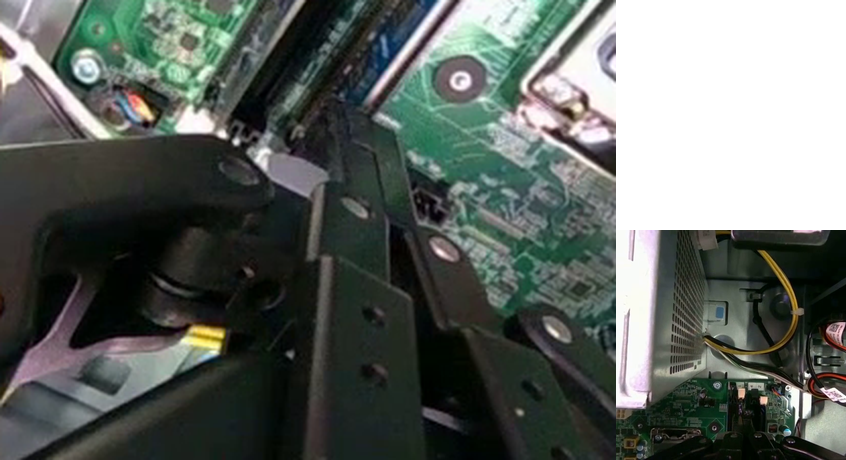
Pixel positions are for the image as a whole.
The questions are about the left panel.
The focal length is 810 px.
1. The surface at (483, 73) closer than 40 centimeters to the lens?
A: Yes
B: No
A
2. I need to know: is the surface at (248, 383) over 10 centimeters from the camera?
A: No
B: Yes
A
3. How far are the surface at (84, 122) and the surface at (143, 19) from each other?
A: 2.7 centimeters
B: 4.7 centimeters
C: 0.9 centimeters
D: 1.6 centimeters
A
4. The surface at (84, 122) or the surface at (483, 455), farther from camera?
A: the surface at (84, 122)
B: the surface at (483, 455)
A
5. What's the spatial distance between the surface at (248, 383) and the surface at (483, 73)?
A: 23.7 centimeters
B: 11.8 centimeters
B
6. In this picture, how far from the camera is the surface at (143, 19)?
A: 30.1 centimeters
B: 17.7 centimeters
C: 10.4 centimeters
B
